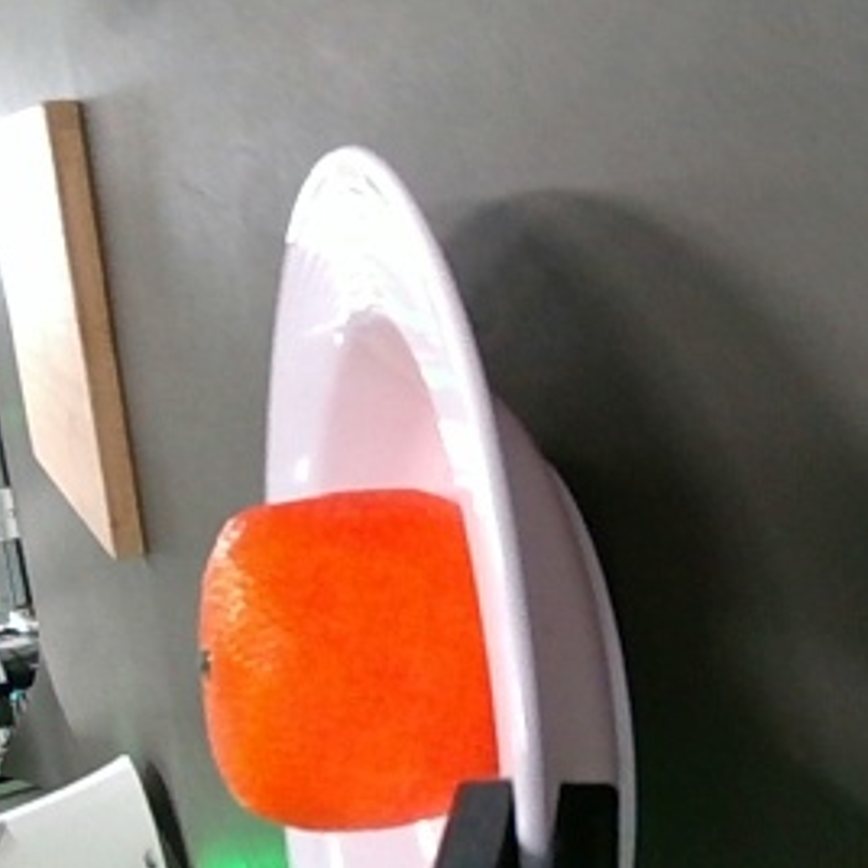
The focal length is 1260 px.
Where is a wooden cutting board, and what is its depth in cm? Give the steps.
Location: (53, 280)
Opposite edges: (25, 112), (84, 522)
Span in pixels = √((84 - 25)² + (522 - 112)²) = 414 px
Real span ≈ 23.3 cm
Depth = focal length × real span / span in pixels = 1260 × 23.3 / 414 = 70.9 cm
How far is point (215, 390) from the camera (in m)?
0.464
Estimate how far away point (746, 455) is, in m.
0.189
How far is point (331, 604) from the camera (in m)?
0.207
